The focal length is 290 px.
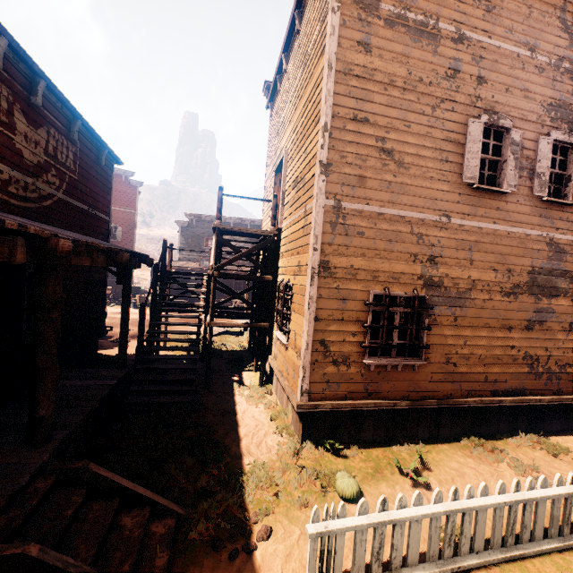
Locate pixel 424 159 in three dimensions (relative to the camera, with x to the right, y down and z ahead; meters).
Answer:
(2.95, -2.70, 6.10)

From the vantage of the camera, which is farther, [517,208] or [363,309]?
[517,208]

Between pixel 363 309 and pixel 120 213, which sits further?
pixel 120 213

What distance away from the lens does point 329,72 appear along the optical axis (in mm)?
5508

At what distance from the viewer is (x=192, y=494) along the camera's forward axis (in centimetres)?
443

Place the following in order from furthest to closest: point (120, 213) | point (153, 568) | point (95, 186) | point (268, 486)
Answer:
point (120, 213) > point (95, 186) > point (268, 486) > point (153, 568)

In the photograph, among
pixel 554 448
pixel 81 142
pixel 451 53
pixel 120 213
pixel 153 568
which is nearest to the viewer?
pixel 153 568

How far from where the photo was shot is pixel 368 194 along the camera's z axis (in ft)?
19.2

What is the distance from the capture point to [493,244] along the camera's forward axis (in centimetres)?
661

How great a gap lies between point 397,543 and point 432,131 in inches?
281

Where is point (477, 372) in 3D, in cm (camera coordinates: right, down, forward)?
(444, 199, 666)

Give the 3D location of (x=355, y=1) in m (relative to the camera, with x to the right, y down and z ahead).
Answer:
(1.35, -5.56, 5.59)

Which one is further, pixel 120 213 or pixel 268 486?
pixel 120 213

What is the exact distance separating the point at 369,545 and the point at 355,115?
7.10m

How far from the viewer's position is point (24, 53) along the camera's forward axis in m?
5.14

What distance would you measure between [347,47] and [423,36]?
177 centimetres

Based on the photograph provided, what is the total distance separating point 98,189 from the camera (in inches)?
359

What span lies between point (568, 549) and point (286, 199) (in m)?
8.61

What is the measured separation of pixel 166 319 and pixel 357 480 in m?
9.57

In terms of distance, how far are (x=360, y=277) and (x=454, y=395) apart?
3.60 metres

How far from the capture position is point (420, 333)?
6324 millimetres

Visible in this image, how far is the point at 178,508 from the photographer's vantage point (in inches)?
155

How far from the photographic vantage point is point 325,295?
573 centimetres
